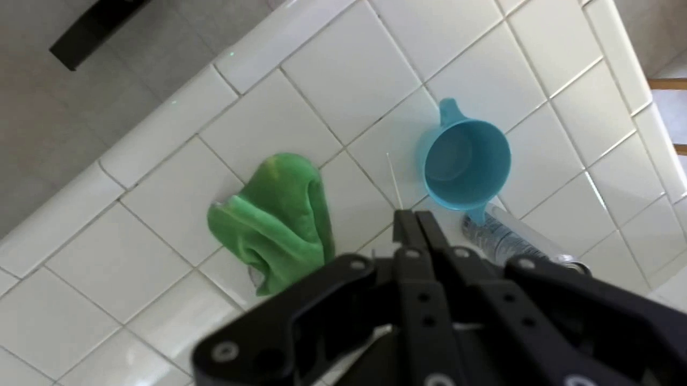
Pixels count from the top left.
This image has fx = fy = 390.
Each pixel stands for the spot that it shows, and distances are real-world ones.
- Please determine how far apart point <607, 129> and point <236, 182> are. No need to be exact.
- It's about 45 cm.
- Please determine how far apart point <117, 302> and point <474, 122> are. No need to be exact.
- It's about 45 cm.
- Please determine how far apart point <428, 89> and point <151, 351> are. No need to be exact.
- It's about 46 cm.
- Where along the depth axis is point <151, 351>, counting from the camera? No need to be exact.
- It's 48 cm away.
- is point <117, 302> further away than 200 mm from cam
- Yes.
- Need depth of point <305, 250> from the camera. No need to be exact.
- That's 44 cm.
